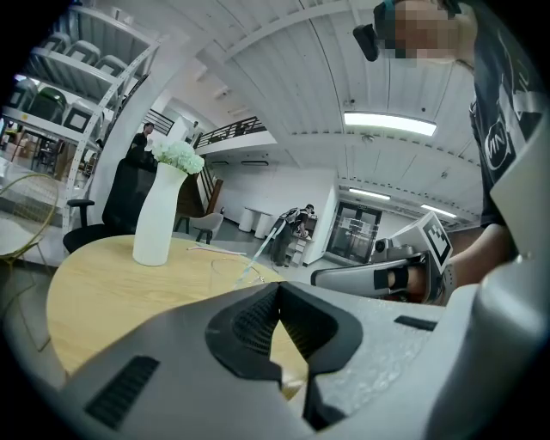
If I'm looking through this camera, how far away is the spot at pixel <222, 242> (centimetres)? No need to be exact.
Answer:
226 centimetres
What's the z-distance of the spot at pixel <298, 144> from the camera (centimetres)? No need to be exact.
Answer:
263 centimetres
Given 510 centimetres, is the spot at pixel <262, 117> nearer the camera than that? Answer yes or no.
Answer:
yes
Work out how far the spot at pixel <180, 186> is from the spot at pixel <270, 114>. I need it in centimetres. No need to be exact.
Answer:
261 centimetres
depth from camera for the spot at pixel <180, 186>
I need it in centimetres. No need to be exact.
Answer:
28 centimetres
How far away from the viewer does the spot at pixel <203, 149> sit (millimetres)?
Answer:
4856 millimetres
